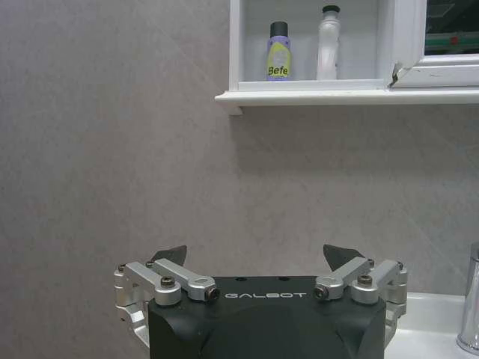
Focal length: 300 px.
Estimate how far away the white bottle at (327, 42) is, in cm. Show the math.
Physical size ≈ 3.5 cm
Edge pixels: (319, 42), (338, 43)
Apparent size = √((338 − 319)² + (43 − 42)²) = 19 px
Depth = focal length × physical size / apparent size = 300 × 3.5 / 19 = 55.3 cm
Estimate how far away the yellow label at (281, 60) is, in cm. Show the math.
Physical size ≈ 4.3 cm
Edge pixels: (267, 60), (290, 60)
Apparent size = 290 − 267 = 23 px
Depth = focal length × physical size / apparent size = 300 × 4.3 / 23 = 56.1 cm
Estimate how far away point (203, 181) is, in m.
0.651
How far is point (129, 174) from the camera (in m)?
0.675
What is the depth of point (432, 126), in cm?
57.6
